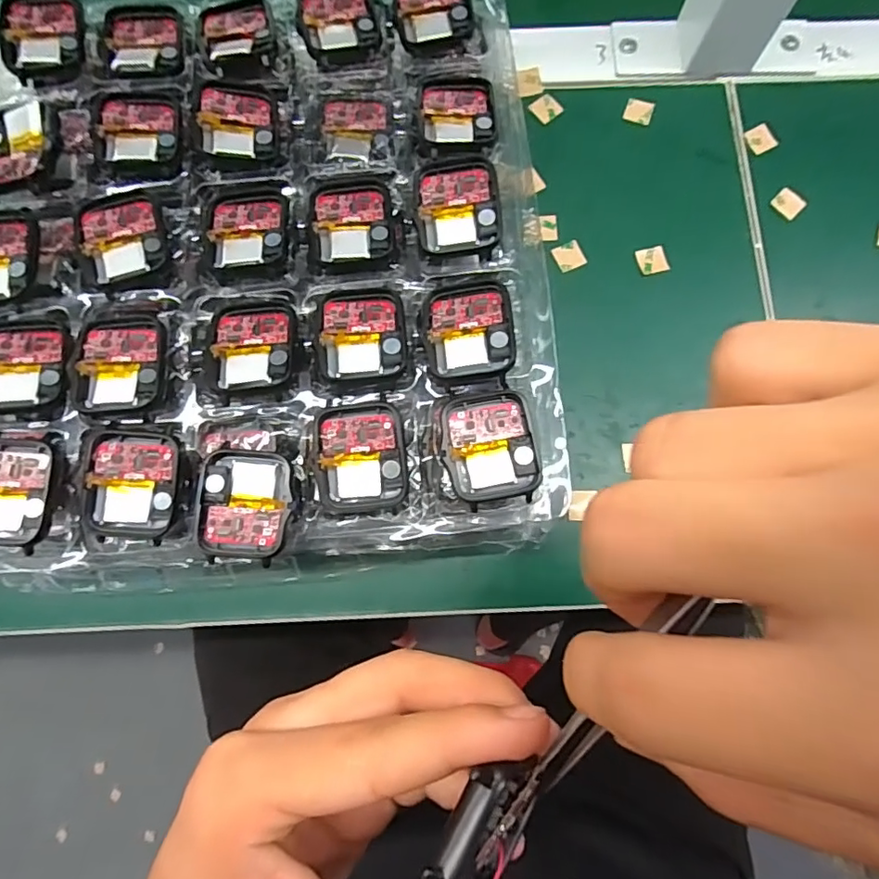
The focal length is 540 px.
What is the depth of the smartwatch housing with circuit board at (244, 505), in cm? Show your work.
Edge pixels: (246, 451), (246, 559)
True size ≈ 4.4 cm
Size in pixels = 559 - 451 = 108 px
Distance from the camera = focal length × true size / size in pixels = 540 × 4.4 / 108 = 22.0 cm
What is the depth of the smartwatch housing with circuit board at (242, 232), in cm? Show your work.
Edge pixels: (206, 232), (285, 232)
True size ≈ 3.6 cm
Size in pixels = 285 - 206 = 79 px
Distance from the camera = focal length × true size / size in pixels = 540 × 3.6 / 79 = 24.6 cm
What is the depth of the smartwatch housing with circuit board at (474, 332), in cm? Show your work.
Edge pixels: (468, 286), (468, 378)
True size ≈ 3.9 cm
Size in pixels = 378 - 286 = 92 px
Distance from the camera = focal length × true size / size in pixels = 540 × 3.9 / 92 = 22.9 cm
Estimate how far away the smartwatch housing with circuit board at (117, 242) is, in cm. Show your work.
Edge pixels: (123, 196), (122, 284)
True size ≈ 3.9 cm
Size in pixels = √((123 - 122)² + (284 - 196)²) = 88 px
Distance from the camera = focal length × true size / size in pixels = 540 × 3.9 / 88 = 23.9 cm
